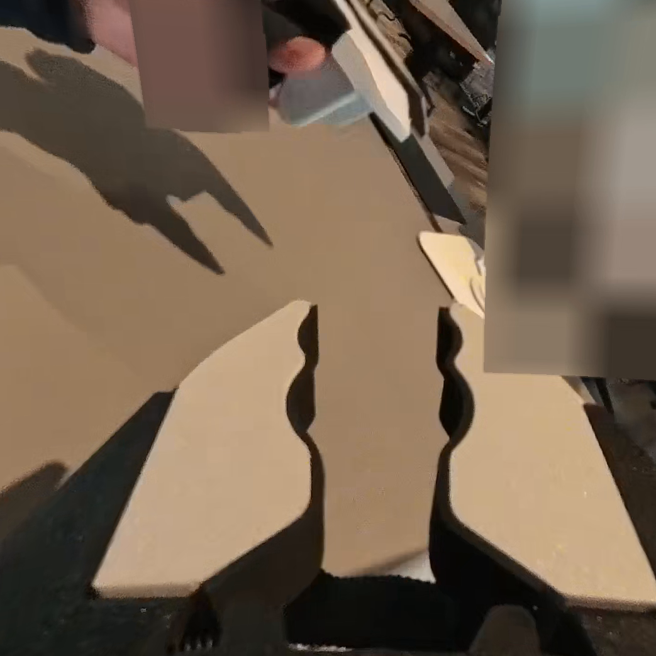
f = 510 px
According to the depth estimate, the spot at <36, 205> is 0.311 m from the camera.
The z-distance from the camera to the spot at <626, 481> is 0.074 m.
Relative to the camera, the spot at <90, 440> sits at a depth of 0.248 m.
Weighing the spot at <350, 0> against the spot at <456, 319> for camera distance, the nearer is the spot at <456, 319>.
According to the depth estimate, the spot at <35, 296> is 0.276 m from the camera.
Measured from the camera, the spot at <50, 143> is 0.344 m away.
